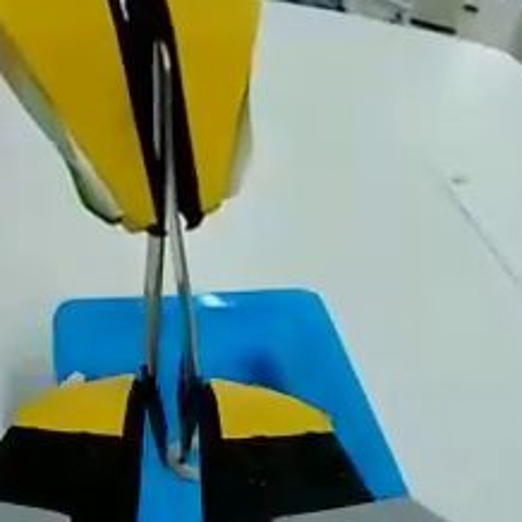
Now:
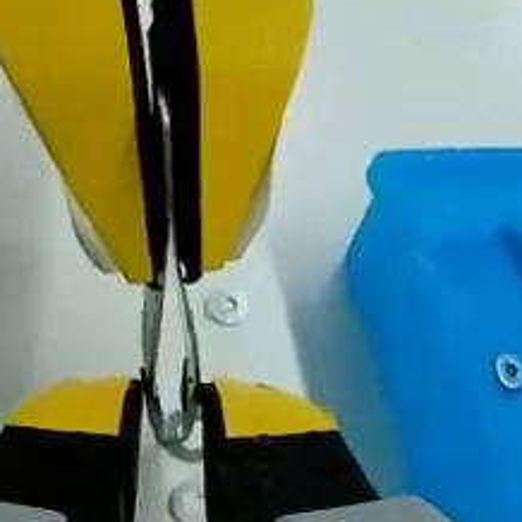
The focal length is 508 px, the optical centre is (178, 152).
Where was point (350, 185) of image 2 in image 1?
hidden
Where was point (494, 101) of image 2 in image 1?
[297, 213]
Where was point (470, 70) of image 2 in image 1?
[282, 180]
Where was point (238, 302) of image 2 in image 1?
out of view
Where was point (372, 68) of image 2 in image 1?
hidden
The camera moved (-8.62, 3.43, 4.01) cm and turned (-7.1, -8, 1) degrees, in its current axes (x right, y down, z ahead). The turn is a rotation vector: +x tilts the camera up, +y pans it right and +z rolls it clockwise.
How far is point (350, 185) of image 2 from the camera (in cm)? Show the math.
Match in image 1: hidden, so can't triangulate
Depth by eye: about 23.3 cm
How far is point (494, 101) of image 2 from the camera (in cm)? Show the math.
Match in image 1: (297, 213)
Lens distortion: too large to triangulate
Depth by eye: about 30.8 cm
